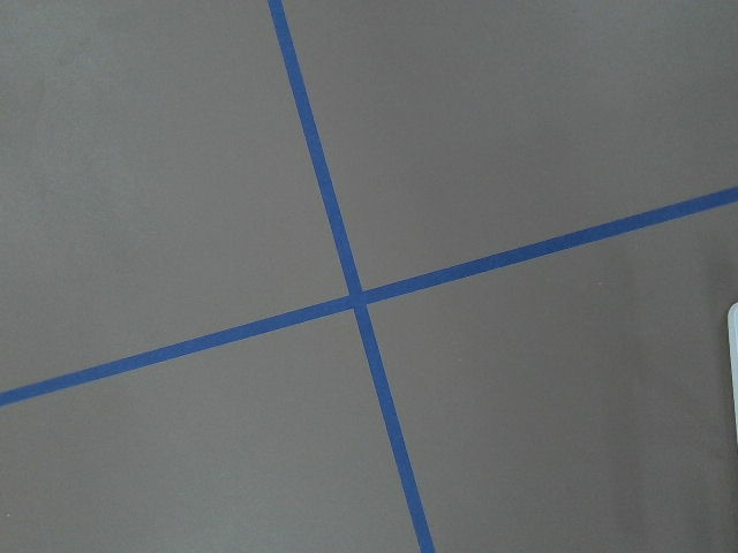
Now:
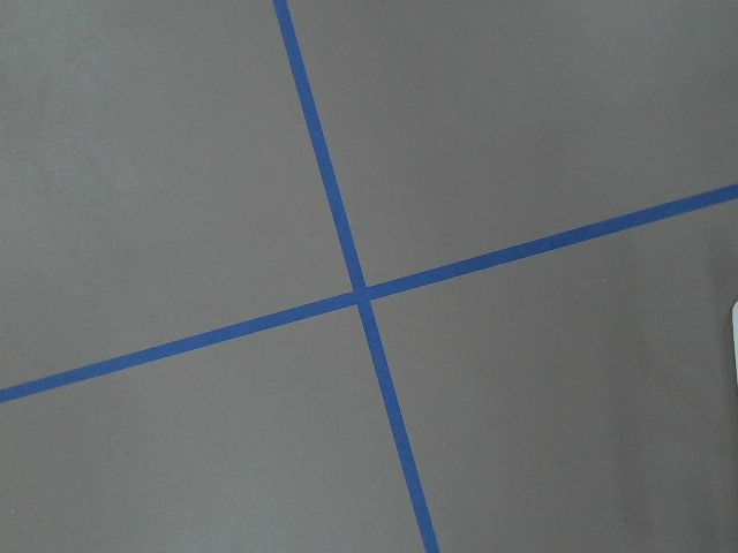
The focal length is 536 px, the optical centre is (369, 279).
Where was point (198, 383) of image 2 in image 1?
[195, 386]
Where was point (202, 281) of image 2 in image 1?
[198, 285]
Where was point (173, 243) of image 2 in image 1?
[169, 247]
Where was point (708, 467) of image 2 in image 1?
[704, 471]
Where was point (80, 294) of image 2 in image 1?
[76, 298]
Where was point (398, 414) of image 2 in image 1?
[394, 418]
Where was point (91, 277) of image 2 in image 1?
[87, 280]
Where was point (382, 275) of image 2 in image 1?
[378, 279]
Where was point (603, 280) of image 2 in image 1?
[600, 284]
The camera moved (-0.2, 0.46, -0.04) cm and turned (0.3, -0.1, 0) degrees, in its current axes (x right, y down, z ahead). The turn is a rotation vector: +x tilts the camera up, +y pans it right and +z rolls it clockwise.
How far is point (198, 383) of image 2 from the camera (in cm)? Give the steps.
Same point in image 1: (195, 386)
Lens distortion: small
Without the rotation = (195, 386) rotated by (-0.3, 0.1, 0) degrees = (196, 389)
Disparity in y = 389 − 383 = 6 px, too small to triangulate
Depth ≈ 39.4 cm
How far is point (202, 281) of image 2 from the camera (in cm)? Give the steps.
Same point in image 1: (198, 285)
Lens distortion: small
Without the rotation = (198, 285) rotated by (-0.3, 0.1, 0) degrees = (199, 288)
Disparity in y = 288 − 281 = 7 px, too small to triangulate
Depth ≈ 39.3 cm
